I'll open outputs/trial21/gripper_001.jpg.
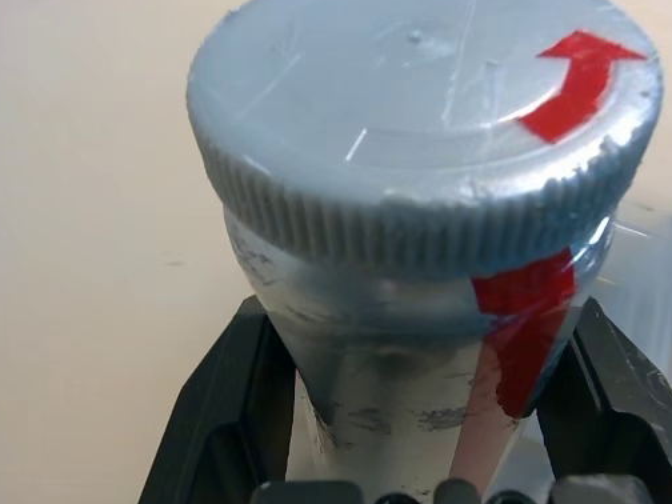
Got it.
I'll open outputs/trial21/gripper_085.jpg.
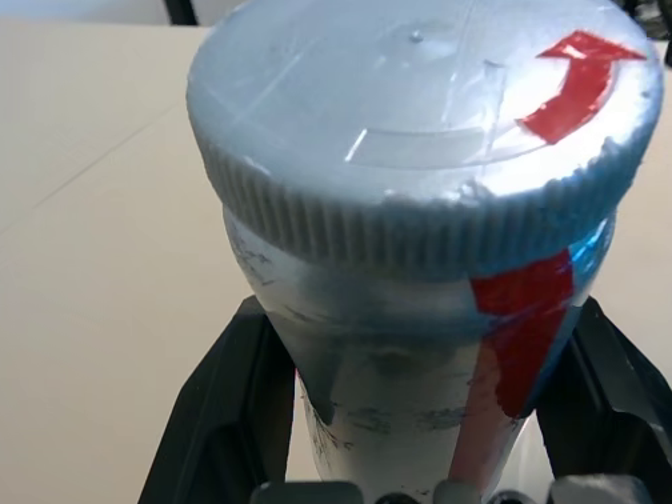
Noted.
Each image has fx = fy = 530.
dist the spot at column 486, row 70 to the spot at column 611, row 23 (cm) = 1.8
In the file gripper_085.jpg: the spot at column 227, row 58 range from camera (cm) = 6.7
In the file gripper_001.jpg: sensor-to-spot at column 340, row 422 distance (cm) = 9.1
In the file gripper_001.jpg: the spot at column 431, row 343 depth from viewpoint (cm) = 6.6
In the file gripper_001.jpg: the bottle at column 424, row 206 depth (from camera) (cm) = 5.0
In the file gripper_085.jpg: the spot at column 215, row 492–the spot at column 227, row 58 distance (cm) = 6.0
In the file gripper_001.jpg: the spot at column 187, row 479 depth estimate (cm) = 7.1
